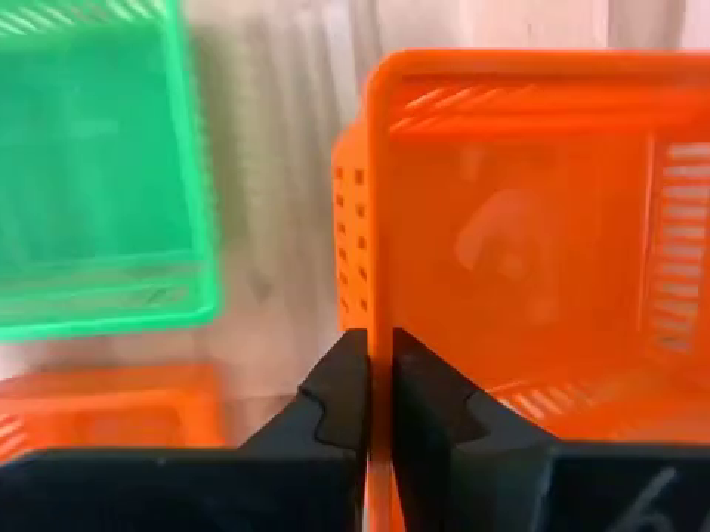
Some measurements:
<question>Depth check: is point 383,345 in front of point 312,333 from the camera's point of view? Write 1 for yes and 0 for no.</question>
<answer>1</answer>
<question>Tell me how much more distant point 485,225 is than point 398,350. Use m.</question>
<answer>0.089 metres.</answer>
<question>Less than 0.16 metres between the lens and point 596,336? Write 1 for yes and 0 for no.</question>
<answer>0</answer>
